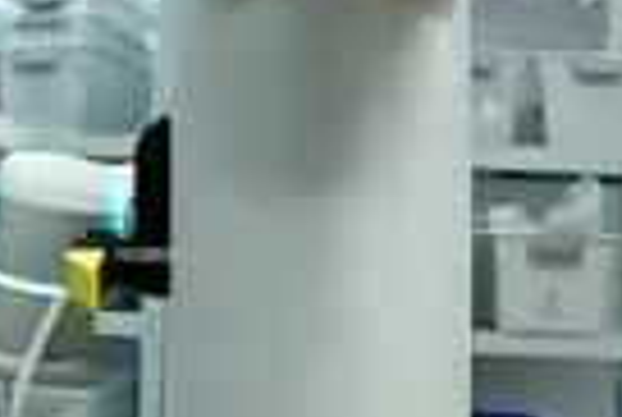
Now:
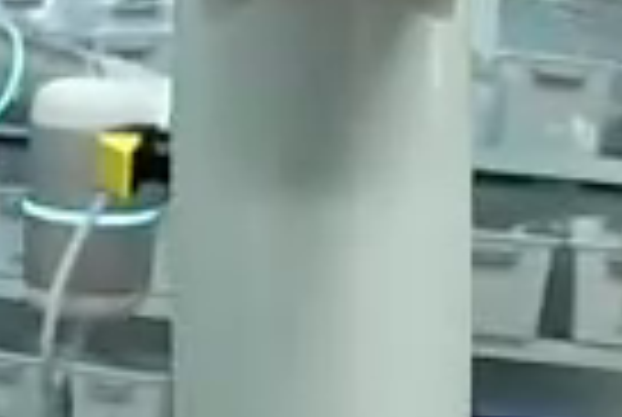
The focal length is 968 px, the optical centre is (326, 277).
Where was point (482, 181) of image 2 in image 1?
hidden
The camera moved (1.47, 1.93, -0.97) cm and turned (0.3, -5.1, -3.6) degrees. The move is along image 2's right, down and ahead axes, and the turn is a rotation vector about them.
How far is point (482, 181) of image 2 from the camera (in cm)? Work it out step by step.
Same point in image 1: hidden, so can't triangulate
Depth ≈ 257.5 cm
